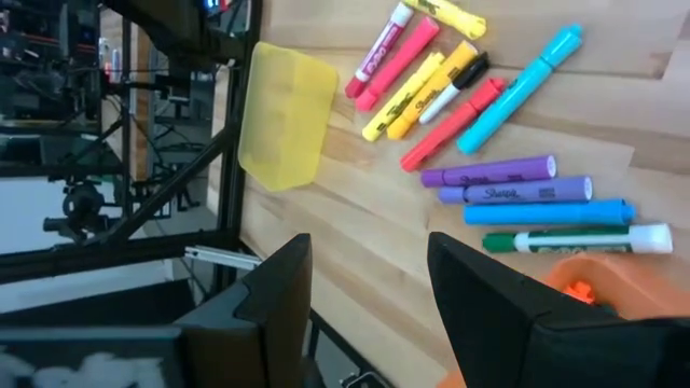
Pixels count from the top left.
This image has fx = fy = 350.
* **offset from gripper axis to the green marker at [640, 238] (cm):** right 18.1 and down 5.0
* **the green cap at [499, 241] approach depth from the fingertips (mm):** 165
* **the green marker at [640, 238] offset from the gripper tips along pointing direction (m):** 0.102
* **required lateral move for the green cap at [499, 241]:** right
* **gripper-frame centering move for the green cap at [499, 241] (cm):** right 12.2 and down 8.6
